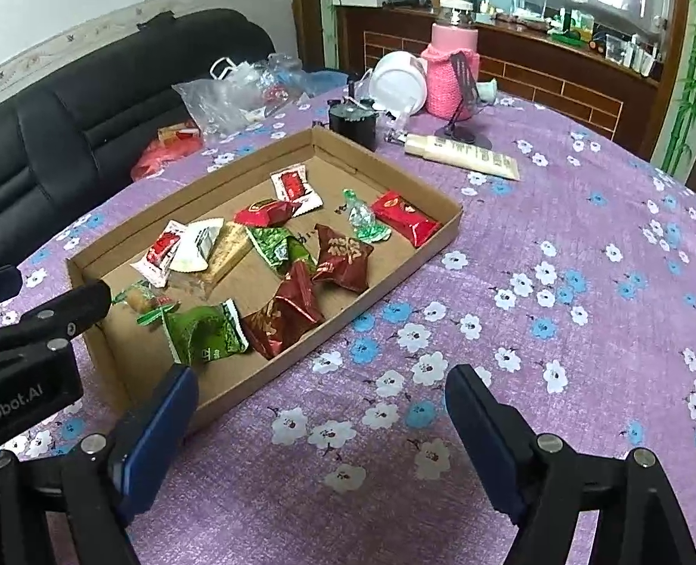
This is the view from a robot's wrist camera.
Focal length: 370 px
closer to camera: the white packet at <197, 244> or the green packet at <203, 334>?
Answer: green packet
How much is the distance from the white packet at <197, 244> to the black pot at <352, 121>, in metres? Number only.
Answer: 0.223
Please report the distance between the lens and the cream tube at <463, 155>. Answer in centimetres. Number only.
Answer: 39.3
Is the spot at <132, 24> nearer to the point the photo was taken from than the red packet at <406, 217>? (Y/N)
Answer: N
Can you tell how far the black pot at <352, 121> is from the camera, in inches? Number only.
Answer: 15.0
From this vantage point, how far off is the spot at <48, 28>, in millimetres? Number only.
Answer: 697
